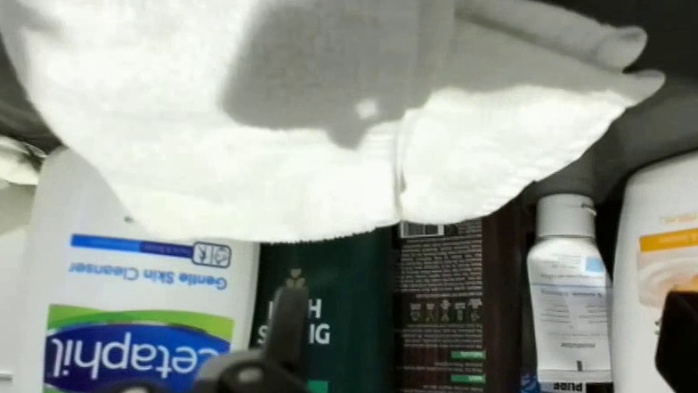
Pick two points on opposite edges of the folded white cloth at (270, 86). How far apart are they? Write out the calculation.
True size ~ 17.4 cm
Endpoints: (16, 71), (630, 108)
Size in pixels = sqrt((630 - 16)**2 + (108 - 71)**2) = 615 px
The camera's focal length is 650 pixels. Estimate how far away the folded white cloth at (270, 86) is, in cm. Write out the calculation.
Depth = focal length * true size / size in pixels = 650 * 17.4 / 615 = 18.4 cm
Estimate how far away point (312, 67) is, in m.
0.17
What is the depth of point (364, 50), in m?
0.16
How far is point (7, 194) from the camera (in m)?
0.30
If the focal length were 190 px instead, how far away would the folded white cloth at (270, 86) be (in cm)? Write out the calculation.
Depth = focal length * true size / size in pixels = 190 * 17.4 / 615 = 5.4 cm
